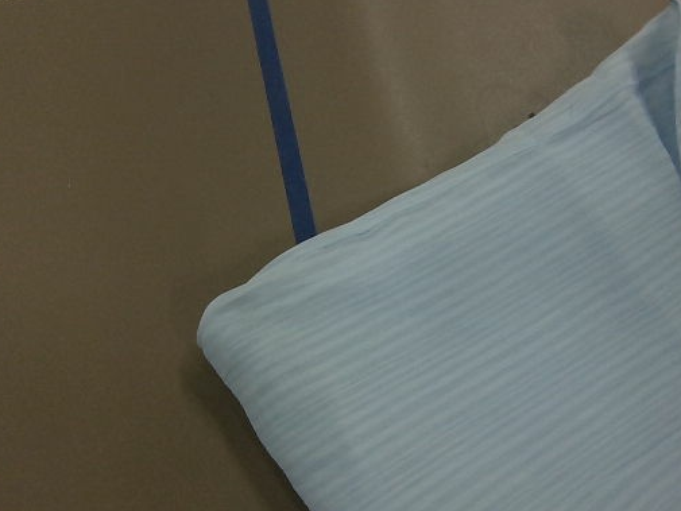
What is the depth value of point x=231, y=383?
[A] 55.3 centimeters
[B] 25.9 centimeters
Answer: [B]
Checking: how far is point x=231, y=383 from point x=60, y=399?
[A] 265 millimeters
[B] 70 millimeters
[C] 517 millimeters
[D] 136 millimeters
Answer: [B]
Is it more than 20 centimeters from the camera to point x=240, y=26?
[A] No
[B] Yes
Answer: [B]
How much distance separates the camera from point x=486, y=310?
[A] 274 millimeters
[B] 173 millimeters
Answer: [A]
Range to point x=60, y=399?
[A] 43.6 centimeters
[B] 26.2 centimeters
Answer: [B]
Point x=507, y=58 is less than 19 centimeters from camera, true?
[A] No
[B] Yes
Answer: [A]
